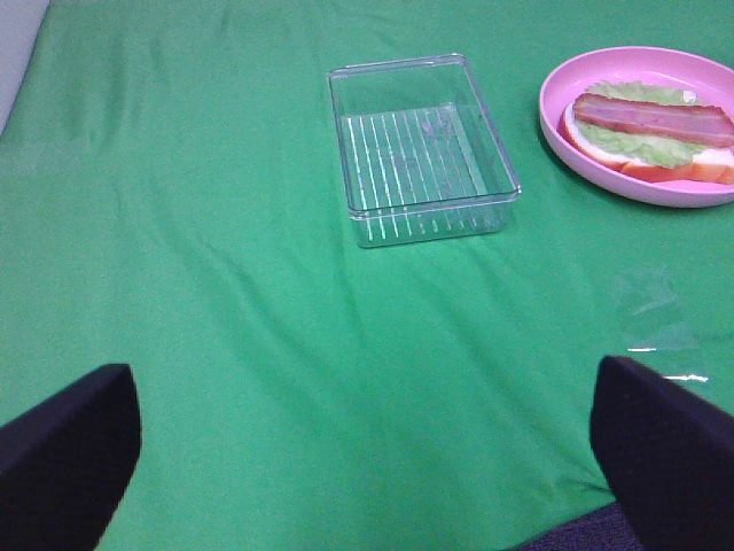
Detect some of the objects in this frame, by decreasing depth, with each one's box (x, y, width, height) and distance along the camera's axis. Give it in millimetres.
- pink plate: [539, 46, 195, 162]; 550 mm
- clear plastic container: [328, 54, 193, 193]; 523 mm
- sandwich: [559, 82, 175, 102]; 493 mm

